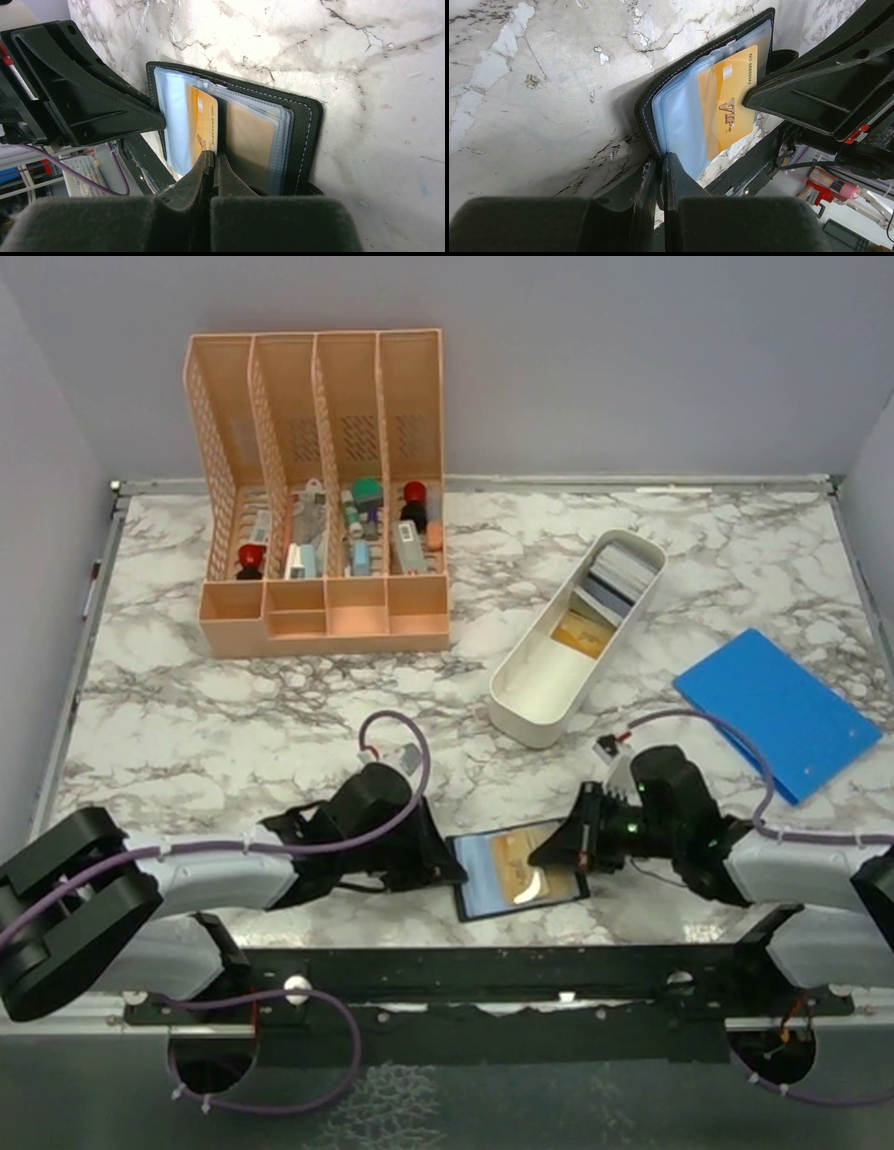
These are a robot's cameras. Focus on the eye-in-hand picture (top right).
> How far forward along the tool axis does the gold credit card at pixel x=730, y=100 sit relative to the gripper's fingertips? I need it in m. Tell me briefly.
0.047 meters ahead.
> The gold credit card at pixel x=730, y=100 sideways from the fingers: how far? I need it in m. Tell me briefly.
Close to 0.051 meters to the right.
